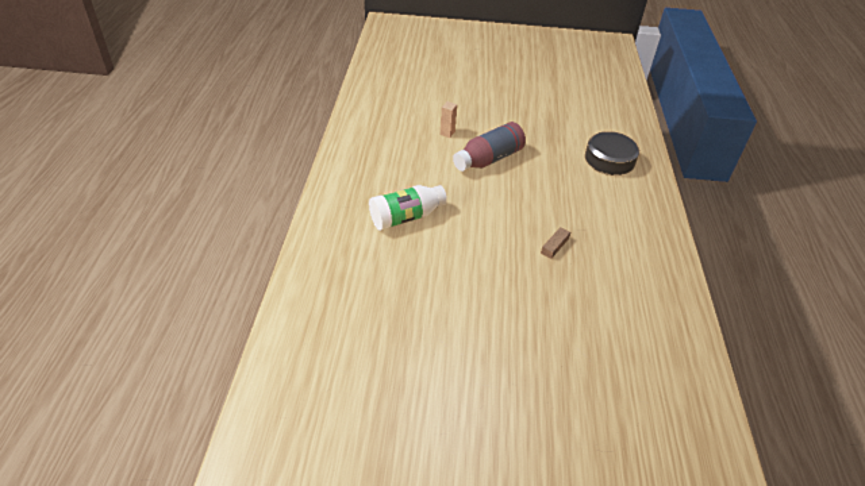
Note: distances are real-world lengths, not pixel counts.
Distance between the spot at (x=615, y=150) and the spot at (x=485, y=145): 21.7cm
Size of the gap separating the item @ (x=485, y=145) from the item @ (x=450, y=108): 6.0cm
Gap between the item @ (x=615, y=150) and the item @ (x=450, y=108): 22.7cm
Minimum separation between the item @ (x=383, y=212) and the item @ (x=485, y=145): 7.2cm
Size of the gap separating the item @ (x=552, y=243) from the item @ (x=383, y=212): 15.7cm
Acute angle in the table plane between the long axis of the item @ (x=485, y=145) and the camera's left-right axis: 39 degrees
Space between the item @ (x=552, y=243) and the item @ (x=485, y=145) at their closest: 17.0cm
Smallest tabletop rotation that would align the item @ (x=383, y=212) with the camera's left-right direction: 26 degrees
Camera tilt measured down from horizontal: 44 degrees
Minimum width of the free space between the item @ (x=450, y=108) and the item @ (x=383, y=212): 17.0cm
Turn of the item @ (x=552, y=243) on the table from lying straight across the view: 53 degrees
